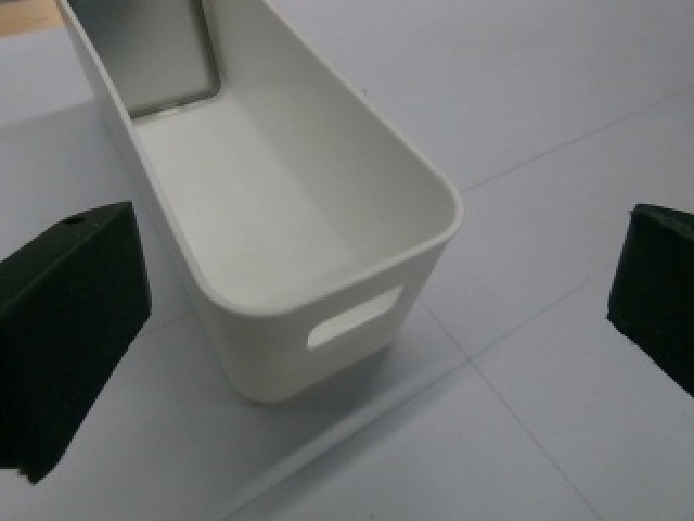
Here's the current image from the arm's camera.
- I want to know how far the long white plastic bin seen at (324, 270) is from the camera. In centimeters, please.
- The depth is 26.3 cm.
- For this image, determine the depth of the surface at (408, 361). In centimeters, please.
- I'd say 23.5 cm.
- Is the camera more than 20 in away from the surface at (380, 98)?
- No.
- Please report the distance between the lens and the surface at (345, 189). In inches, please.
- That's 9.8 in.
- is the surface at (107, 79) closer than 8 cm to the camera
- No.
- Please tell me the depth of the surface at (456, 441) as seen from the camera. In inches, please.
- Depth: 8.4 in.
